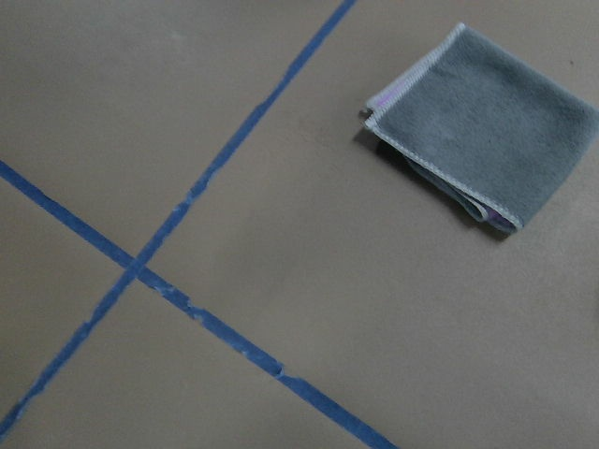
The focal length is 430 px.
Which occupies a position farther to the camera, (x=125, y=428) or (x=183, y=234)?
(x=183, y=234)

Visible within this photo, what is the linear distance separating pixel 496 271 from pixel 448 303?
4.0cm

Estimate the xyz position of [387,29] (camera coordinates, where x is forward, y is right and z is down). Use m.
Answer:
(0.368, 0.073, -0.165)

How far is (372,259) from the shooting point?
301 mm

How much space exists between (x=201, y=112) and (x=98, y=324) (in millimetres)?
177

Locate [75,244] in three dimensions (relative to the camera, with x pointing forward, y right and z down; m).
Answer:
(0.317, -0.165, 0.016)

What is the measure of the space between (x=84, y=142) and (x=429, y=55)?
28.2 centimetres

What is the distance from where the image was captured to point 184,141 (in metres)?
0.341

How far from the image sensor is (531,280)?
0.290m

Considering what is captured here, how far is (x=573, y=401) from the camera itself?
26.4cm

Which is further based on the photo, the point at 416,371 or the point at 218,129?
the point at 218,129

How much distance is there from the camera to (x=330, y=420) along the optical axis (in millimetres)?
268

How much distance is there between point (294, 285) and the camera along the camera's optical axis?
11.71 inches

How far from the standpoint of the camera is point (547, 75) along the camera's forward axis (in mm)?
343

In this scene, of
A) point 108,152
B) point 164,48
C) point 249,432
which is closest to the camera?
point 249,432

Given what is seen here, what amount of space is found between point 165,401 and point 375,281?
15.8 centimetres

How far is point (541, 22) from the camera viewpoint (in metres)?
0.361

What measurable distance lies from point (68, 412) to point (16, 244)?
5.08 inches

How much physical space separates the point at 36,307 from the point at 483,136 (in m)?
0.342

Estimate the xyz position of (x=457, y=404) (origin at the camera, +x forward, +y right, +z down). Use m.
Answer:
(0.267, 0.097, 0.112)

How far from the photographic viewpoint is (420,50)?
0.358m

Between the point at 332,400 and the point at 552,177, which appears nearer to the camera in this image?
the point at 332,400

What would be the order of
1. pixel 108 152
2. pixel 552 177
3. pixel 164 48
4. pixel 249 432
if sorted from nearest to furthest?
pixel 249 432, pixel 552 177, pixel 108 152, pixel 164 48
